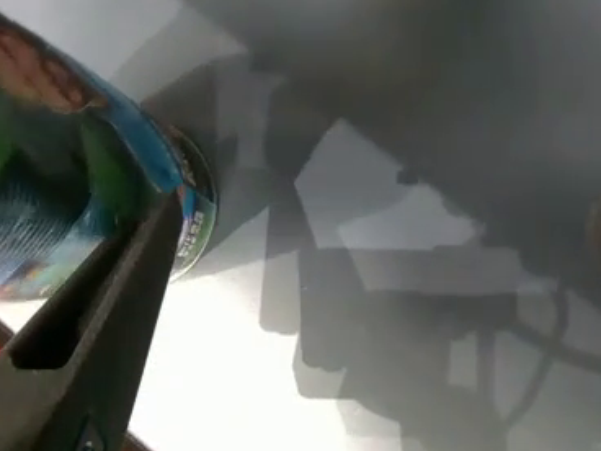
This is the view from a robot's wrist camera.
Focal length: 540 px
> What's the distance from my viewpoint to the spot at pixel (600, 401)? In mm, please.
Estimated at 198 mm.
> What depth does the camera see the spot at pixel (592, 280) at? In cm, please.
I'd estimate 20.7 cm.
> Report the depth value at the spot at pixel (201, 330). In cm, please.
That's 21.3 cm.
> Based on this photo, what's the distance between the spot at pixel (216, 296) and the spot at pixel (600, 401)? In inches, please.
It's about 6.2 in.
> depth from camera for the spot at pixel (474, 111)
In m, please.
About 0.223 m from the camera.
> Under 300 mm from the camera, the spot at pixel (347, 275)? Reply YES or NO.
YES
